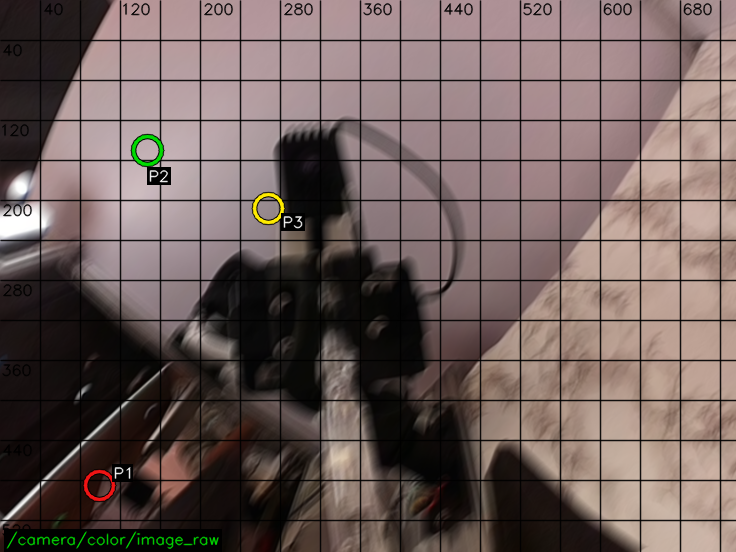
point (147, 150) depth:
24 inches
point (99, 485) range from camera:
126 inches
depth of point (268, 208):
24 inches
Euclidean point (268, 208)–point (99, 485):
173 inches
